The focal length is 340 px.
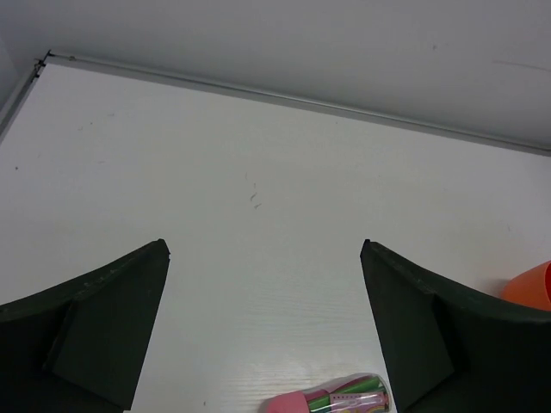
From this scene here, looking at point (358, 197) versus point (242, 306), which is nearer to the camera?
point (242, 306)

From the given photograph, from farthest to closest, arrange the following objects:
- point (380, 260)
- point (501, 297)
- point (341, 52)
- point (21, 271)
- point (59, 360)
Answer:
point (341, 52), point (501, 297), point (21, 271), point (380, 260), point (59, 360)

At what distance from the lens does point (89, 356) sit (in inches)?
3.49

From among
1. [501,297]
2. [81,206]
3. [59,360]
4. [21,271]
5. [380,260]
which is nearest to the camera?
[59,360]

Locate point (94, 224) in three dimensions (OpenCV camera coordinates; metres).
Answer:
(-0.233, 0.023, 0.424)

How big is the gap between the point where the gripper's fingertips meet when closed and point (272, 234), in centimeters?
33.0

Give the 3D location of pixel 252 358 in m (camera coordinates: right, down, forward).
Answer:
(-0.030, 0.173, 0.384)

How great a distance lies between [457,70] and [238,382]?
680 millimetres

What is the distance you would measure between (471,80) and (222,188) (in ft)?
1.838

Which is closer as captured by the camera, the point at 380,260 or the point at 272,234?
the point at 380,260

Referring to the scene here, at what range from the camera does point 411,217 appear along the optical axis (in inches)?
22.12

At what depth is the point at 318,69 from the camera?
65.4cm

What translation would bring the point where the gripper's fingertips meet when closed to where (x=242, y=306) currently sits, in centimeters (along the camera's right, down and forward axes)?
(-3.8, 10.4, 26.4)

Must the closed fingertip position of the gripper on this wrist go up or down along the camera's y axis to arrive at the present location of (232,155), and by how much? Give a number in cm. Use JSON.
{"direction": "up", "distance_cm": 10.1}

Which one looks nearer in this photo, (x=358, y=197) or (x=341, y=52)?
(x=358, y=197)

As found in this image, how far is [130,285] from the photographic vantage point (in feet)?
0.369

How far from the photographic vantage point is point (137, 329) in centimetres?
11.8

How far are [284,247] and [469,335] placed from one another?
1.338 feet

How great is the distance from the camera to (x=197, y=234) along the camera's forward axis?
0.451 metres

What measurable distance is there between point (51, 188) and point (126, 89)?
219 millimetres

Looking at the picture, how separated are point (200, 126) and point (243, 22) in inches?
7.76

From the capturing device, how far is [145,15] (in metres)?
0.561

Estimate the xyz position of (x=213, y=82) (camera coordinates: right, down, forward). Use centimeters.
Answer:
(-12.5, -24.0, 64.7)

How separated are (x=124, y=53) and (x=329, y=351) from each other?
0.611 m

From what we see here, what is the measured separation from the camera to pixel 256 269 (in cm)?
44.5

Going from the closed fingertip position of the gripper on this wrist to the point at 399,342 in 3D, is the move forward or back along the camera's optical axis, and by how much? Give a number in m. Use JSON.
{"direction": "back", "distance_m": 0.045}

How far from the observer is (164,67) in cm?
64.0
